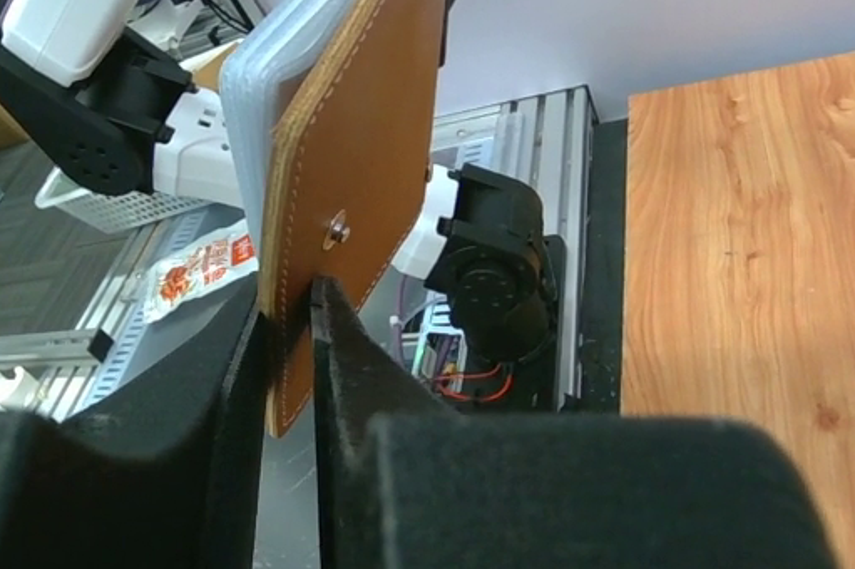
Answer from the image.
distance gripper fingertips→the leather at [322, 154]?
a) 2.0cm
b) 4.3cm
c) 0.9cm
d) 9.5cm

b)

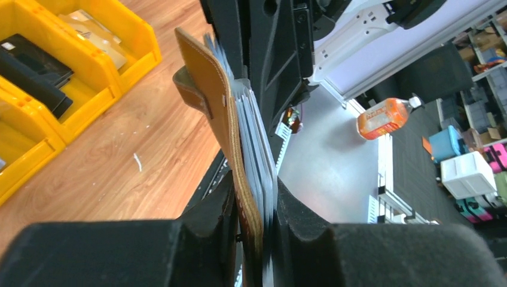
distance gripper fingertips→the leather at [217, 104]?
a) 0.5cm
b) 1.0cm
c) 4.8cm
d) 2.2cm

c)

